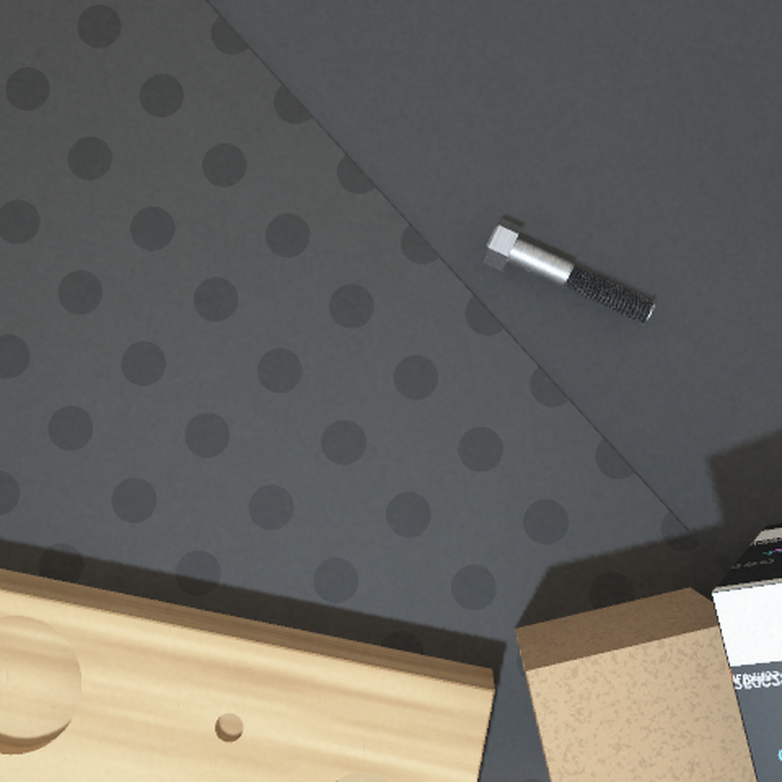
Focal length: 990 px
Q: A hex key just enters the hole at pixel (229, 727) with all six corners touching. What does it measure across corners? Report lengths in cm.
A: approx. 0.8 cm
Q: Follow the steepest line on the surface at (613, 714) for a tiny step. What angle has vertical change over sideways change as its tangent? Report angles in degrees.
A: approx. 0 degrees
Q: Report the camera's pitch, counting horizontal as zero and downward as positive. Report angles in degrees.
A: approx. 85 degrees
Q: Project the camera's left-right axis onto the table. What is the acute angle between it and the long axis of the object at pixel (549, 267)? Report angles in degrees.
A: approx. 25 degrees
